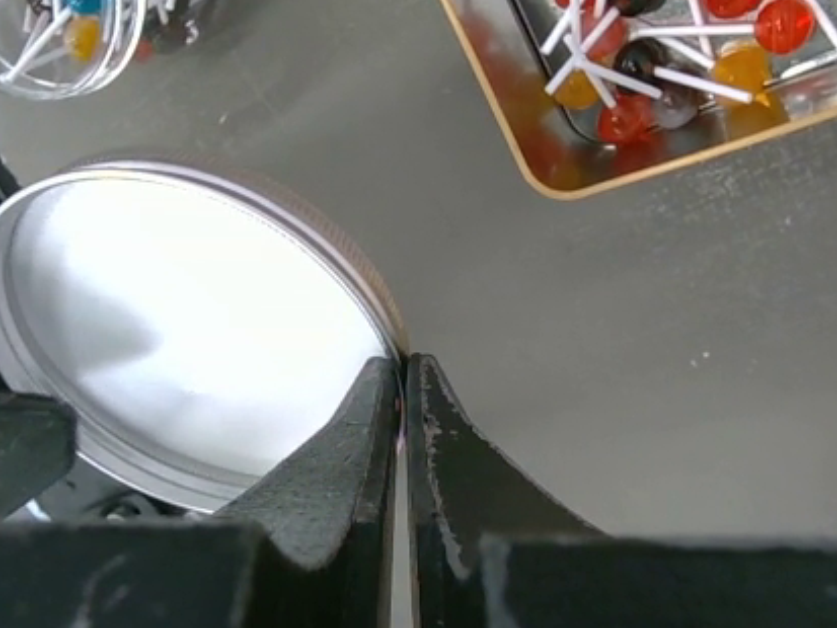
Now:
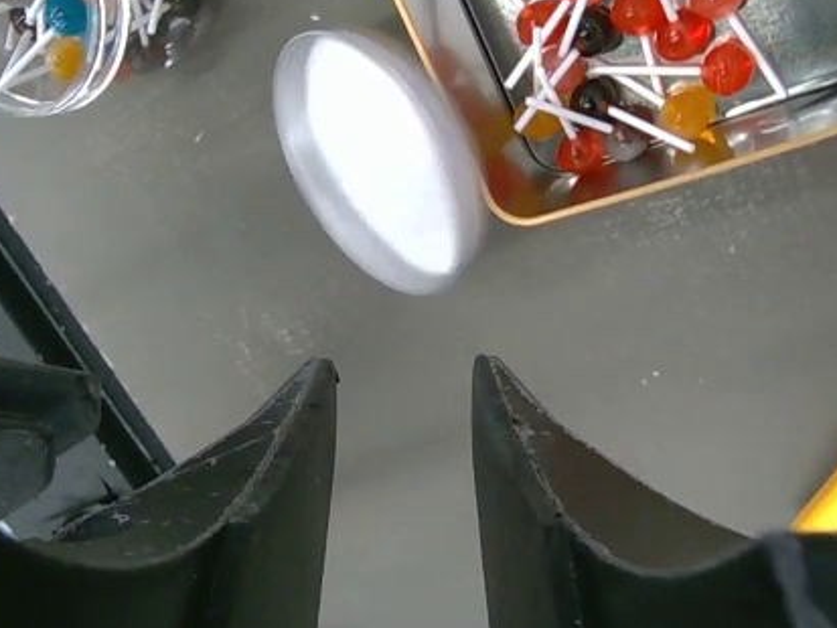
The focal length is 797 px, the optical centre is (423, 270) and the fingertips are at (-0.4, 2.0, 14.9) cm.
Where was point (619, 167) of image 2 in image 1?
[665, 135]
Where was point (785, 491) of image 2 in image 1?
out of view
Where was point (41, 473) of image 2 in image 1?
[63, 457]
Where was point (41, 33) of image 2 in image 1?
[57, 12]
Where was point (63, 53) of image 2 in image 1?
[82, 34]
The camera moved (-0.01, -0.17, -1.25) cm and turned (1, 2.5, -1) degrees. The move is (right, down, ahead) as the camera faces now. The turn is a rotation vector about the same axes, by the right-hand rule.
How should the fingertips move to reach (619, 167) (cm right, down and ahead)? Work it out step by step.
Same point in image 1: (665, 135)
Lens distortion: small
With the camera's turn undone = (665, 135) rotated by (-1, -2.5, 1) degrees = (629, 155)
Disparity in y = 155 - 167 = -12 px
Pixels from centre = 155 - 270 = -115 px
Depth = (focal length * move down - pixels from centre * move ahead) / disparity = (797 * (-0.17) - (-115) * (-1.25)) / (-12) = (-135.49 - 143.75) / (-12) = -279.24 / (-12) = 23.3 cm
Right of the camera = (x - centre x) * depth / focal length = (619 - 423) * 23.3 / 797 = 5.7 cm
Down from the camera = (y - centre y) * depth / focal length = (167 - 270) * 23.3 / 797 = -3.0 cm
Offset = (right, down, depth) - fingertips = (5.7, -3.0, 23.3) - (-0.4, 2.0, 14.9) = (6.1, -5.0, 8.4) cm
Between the fingers? no
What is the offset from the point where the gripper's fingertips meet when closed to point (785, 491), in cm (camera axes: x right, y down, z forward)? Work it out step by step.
Same point in image 1: out of view, so can't triangulate
Depth: about 27.8 cm
Right of the camera: about 12.8 cm
Down from the camera: about 7.8 cm
Offset = (right, down, depth) - fingertips = (12.8, 7.8, 27.8) - (-0.4, 2.0, 14.9) = (13.2, 5.8, 12.9) cm
Between the fingers? no
